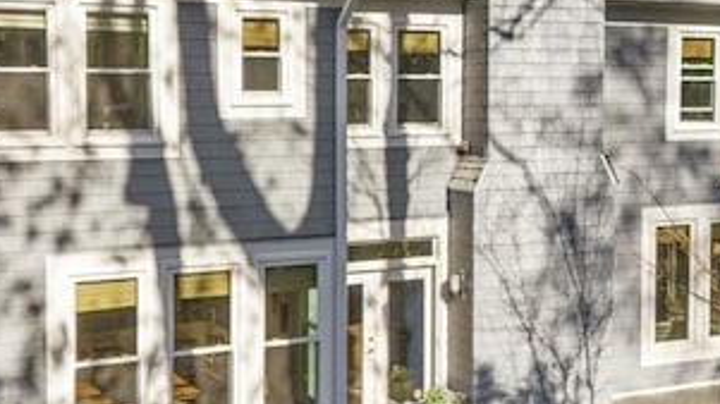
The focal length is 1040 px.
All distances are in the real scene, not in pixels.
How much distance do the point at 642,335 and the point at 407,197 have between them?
4.03 metres

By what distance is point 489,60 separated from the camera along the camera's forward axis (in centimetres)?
1230

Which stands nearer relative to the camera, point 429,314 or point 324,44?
point 324,44

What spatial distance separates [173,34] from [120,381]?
343cm

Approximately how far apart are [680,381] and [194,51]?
8.30 metres

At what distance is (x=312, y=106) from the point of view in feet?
35.5

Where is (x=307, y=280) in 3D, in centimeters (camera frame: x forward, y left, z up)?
(1105, 56, -83)

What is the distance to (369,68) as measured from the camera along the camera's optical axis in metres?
12.2

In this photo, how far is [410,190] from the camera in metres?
12.6

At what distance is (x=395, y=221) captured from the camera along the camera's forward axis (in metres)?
12.5

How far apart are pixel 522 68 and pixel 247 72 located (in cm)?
363

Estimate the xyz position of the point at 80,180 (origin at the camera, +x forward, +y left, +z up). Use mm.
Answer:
(9915, 2662, 209)

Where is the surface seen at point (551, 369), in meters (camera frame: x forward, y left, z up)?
(12.94, -2.36, -2.06)

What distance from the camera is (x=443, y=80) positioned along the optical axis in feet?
41.4

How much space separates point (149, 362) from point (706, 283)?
26.4 ft

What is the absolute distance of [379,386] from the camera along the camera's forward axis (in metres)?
12.6

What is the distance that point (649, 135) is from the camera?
548 inches

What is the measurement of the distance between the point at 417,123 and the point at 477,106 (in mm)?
749

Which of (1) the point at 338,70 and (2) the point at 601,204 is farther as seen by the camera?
(2) the point at 601,204

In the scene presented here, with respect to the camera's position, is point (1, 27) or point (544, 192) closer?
point (1, 27)

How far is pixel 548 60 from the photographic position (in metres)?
12.6
